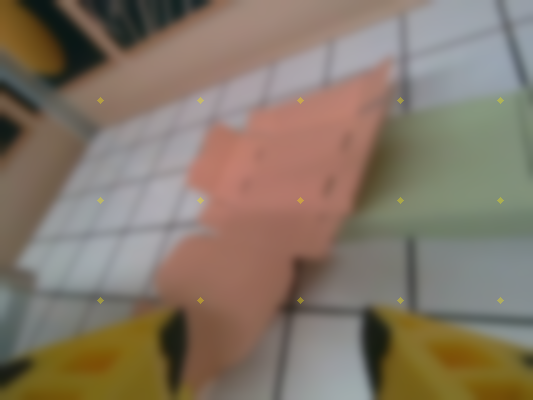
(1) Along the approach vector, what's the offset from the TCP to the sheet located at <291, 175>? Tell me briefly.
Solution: The sheet located at <291, 175> is 9.7 inches ahead.
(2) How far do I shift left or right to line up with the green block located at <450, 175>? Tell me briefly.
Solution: Around 5.1 inches right.
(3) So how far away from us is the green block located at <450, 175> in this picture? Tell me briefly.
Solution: 9.3 inches or so.
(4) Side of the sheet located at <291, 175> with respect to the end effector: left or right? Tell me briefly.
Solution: That's right.
